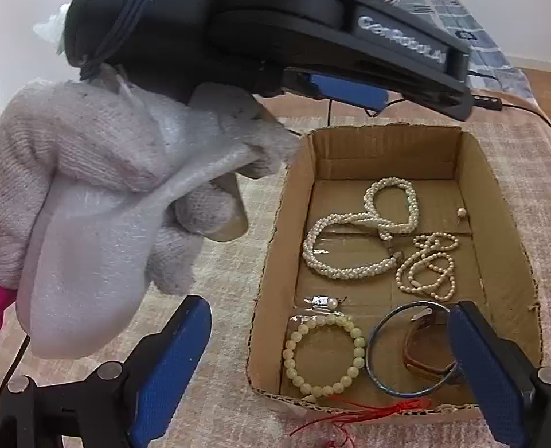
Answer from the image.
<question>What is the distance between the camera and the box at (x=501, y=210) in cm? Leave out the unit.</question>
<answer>23</answer>
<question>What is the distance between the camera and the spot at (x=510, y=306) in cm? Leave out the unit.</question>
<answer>20</answer>
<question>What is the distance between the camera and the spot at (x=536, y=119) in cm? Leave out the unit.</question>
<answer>40</answer>
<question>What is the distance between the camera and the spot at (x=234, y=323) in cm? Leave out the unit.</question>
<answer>28</answer>
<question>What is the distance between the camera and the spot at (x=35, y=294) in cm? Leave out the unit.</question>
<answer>9</answer>
